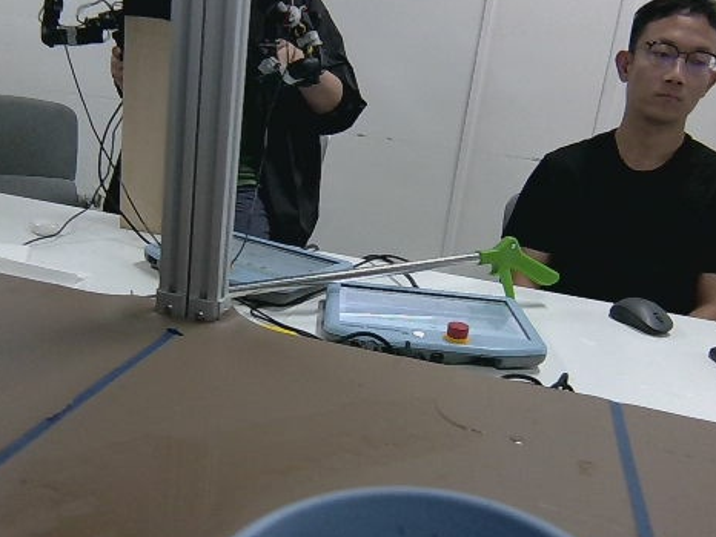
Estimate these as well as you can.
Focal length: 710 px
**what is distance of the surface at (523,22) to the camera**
The distance from the camera to the surface at (523,22) is 2.33 m.

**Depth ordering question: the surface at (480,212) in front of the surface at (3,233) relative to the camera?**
No

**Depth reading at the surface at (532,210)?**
The surface at (532,210) appears at a camera distance of 1.56 m.

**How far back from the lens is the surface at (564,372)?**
In this image, the depth of the surface at (564,372) is roughly 0.95 m.

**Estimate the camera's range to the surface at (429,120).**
The depth of the surface at (429,120) is 2.45 m.

